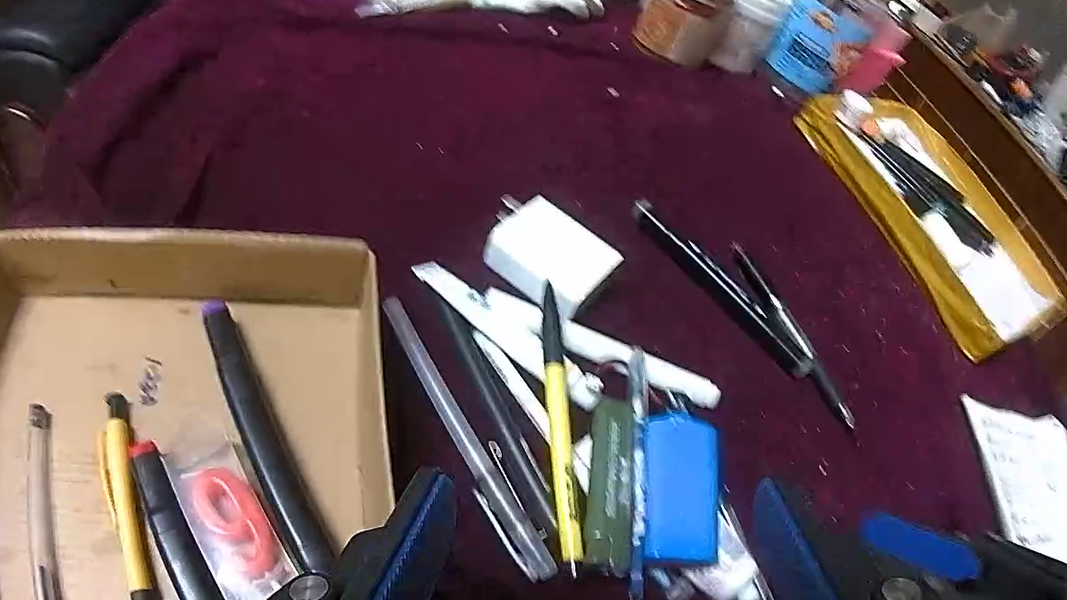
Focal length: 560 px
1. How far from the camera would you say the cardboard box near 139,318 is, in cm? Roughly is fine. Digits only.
18
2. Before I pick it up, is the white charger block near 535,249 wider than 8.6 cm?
Nope.
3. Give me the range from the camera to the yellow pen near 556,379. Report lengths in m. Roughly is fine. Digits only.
0.24
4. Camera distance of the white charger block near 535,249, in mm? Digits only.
272
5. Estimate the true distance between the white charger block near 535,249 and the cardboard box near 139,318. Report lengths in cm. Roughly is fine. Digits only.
20
